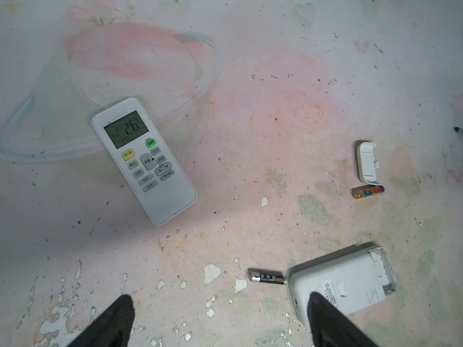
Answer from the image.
> If the battery at (x=259, y=276) is towed to the right on screen, is it being pulled toward the white remote control?
No.
> From the viewpoint of someone standing in front of the camera but facing toward the lens, on which side, left or right, does the battery at (x=259, y=276) sit relative to the white remote control?
Left.
